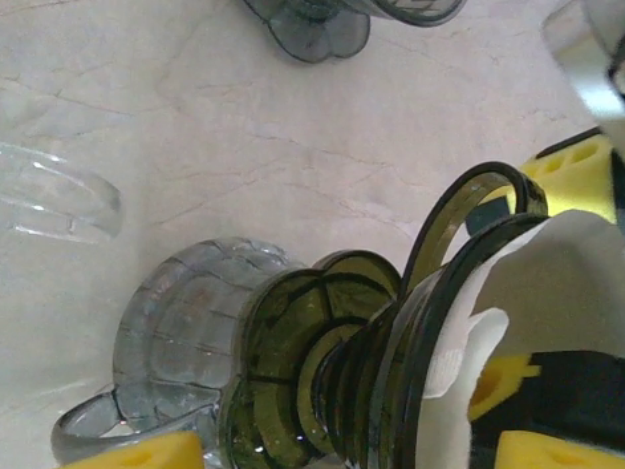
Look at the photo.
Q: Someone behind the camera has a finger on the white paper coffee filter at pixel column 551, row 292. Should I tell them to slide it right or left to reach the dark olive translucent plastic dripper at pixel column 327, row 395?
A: Left
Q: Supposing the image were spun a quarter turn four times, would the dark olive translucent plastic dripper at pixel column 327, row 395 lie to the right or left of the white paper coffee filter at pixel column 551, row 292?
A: Left
